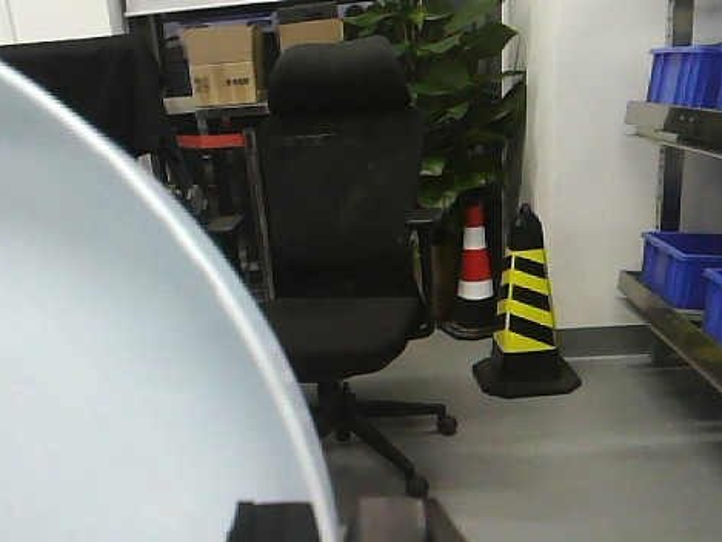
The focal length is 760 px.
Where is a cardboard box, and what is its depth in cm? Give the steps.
Pixel: (223, 53)
Opposite edges: (190, 67), (261, 62)
Span in pixels = sqrt((261 - 190)^2 + (67 - 62)^2) = 71 px
True span: about 28.5 cm
Depth = focal length * true span / span in pixels = 760 * 28.5 / 71 = 305.1 cm
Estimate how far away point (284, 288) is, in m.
2.296
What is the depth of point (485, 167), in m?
2.906
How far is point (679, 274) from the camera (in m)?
2.163
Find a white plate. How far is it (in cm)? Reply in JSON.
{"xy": [70, 391], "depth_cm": 15.2}
